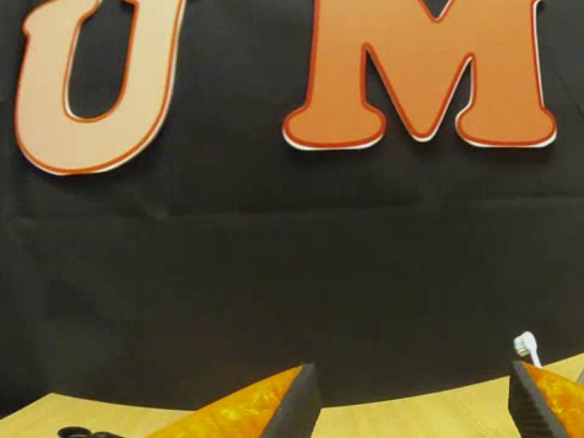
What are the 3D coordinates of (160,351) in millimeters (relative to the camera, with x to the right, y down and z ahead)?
(-198, 207, 500)

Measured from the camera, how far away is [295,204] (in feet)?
1.563

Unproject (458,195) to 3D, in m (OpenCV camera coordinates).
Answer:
(0.213, -0.033, 0.465)

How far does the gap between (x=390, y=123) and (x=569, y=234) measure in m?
0.324

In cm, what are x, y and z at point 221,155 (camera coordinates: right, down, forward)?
(-9.1, -8.7, 47.6)

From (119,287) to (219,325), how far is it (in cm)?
15.2

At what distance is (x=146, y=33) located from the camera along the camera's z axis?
0.462 meters

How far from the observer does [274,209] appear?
18.82 inches

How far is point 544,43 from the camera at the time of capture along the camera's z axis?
438 mm

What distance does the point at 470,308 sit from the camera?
0.474 m

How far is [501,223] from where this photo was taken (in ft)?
1.518

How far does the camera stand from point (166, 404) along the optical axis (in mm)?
507

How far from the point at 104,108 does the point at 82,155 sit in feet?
0.251

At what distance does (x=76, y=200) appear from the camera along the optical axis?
0.491m

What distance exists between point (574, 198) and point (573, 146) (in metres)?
0.090

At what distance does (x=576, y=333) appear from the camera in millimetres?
467

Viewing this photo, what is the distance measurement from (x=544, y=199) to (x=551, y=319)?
0.213m

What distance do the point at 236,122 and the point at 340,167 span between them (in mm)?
147
